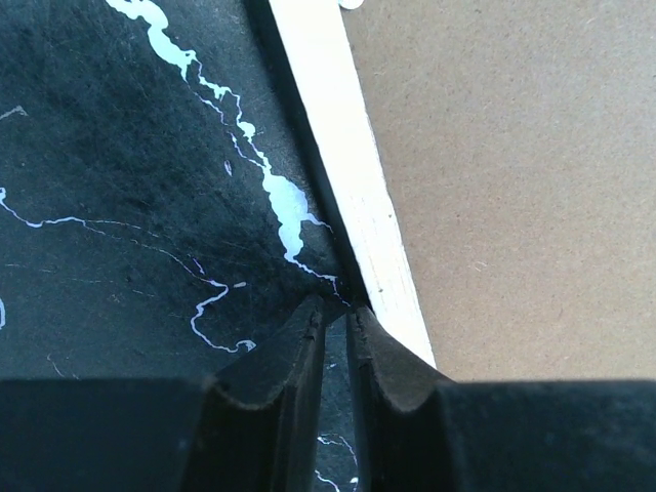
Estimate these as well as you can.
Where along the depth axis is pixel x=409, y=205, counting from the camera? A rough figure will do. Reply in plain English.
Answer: Estimated at 14 cm.
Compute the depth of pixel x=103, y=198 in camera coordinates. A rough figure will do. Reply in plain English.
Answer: 12 cm.
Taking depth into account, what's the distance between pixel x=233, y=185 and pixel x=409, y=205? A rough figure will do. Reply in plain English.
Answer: Straight line: 6 cm.
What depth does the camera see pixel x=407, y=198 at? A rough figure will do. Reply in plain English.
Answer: Around 14 cm.
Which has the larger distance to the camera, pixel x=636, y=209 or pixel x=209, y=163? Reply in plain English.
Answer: Looks like pixel x=636, y=209.
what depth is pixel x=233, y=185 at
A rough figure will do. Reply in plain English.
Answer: Around 13 cm.
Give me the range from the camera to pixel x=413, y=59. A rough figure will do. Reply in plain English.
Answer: 12 cm.
